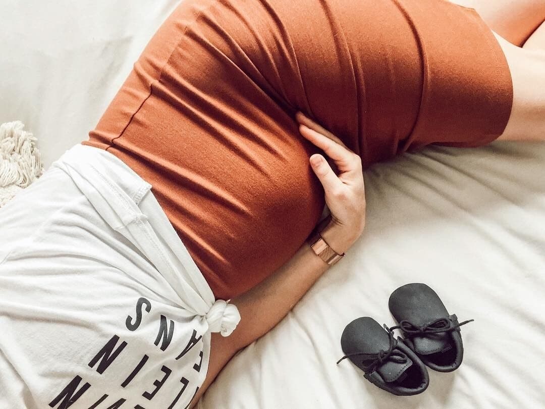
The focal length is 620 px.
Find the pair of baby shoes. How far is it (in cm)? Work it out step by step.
Pixel: (409, 349)
Endpoints: (336, 362), (472, 320)
Span in the image = sqrt((472 - 336)^2 + (362 - 320)^2) = 142 px
Real span ≈ 15.9 cm
Depth = focal length * real span / span in the image = 620 * 15.9 / 142 = 69.4 cm
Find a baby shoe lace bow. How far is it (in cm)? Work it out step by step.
Pixel: (429, 326)
Endpoints: (390, 329), (474, 320)
Span in the image = sqrt((474 - 390)^2 + (329 - 320)^2) = 84 px
Real span ≈ 9.5 cm
Depth = focal length * real span / span in the image = 620 * 9.5 / 84 = 70.1 cm
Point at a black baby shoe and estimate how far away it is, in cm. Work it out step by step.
Pixel: (383, 357)
Endpoints: (345, 327), (424, 390)
Span in the image = sqrt((424 - 345)^2 + (390 - 327)^2) = 101 px
Real span ≈ 11.2 cm
Depth = focal length * real span / span in the image = 620 * 11.2 / 101 = 68.8 cm
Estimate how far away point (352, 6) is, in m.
0.627
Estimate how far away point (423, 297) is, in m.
0.704
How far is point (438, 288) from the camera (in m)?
0.714
